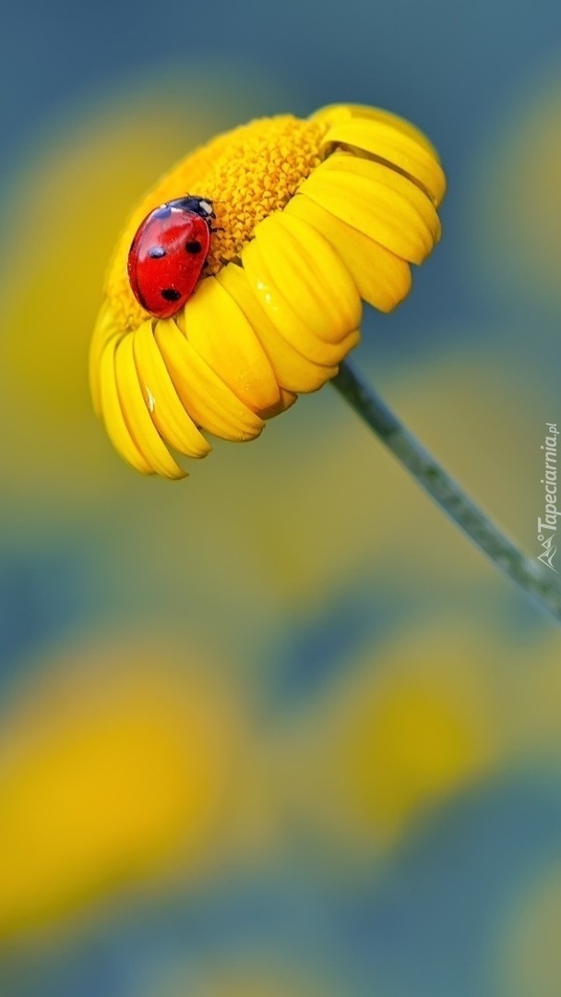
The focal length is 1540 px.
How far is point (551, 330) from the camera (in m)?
0.09
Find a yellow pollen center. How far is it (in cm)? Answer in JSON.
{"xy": [232, 188], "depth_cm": 8.1}
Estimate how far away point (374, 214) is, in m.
0.08
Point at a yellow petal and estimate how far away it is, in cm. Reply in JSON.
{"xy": [140, 414], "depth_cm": 8.4}
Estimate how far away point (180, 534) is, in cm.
9.1
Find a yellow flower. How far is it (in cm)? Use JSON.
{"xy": [264, 278], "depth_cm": 8.0}
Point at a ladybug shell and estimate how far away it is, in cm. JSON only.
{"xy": [167, 258], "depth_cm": 8.1}
